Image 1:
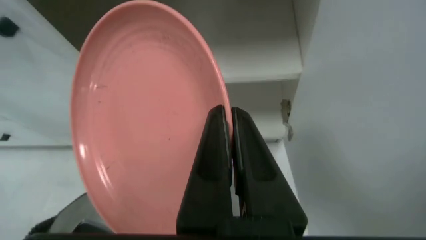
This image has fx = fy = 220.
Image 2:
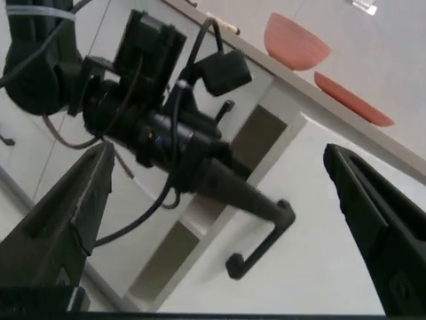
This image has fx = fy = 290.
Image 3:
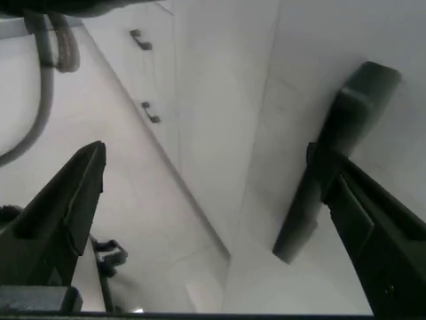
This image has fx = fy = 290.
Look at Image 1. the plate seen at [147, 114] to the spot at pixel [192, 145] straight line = 0.048 metres
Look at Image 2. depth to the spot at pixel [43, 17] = 0.238 metres
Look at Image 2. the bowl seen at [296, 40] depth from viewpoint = 0.554 metres
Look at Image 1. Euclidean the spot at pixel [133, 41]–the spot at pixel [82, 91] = 0.071 metres
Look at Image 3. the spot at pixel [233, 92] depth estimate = 0.406 metres
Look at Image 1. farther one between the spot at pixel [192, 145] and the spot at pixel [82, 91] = the spot at pixel [82, 91]
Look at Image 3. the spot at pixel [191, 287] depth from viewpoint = 0.728 metres
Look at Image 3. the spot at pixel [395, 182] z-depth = 0.231 metres
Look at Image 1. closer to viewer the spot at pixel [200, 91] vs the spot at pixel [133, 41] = the spot at pixel [200, 91]
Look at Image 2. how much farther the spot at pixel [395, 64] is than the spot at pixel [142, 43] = 0.678 metres
